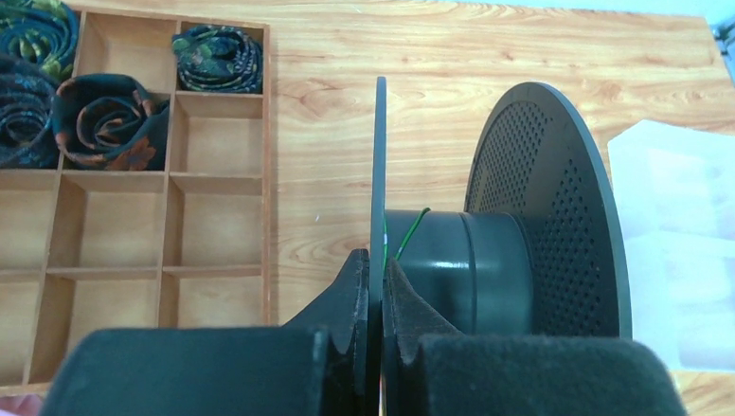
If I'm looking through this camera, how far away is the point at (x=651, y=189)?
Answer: Relative to the camera, the point at (x=651, y=189) sits at a depth of 18 inches.
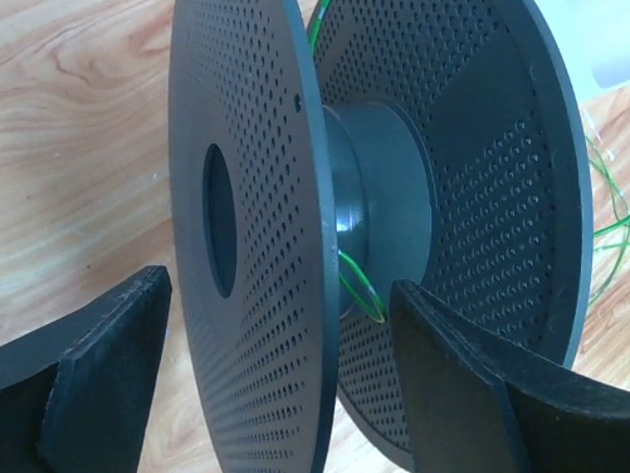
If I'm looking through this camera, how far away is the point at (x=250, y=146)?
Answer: Relative to the camera, the point at (x=250, y=146) sits at a depth of 5 inches.
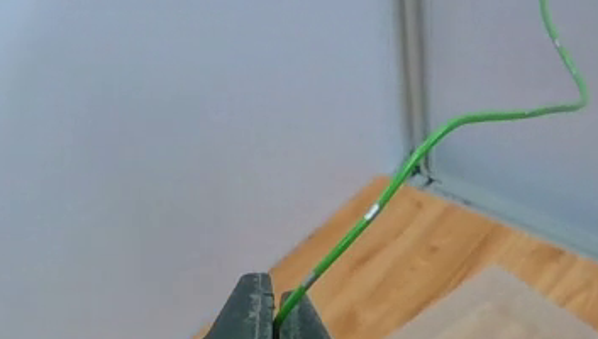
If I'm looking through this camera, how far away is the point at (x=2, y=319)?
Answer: Relative to the camera, the point at (x=2, y=319) sits at a depth of 27 inches.
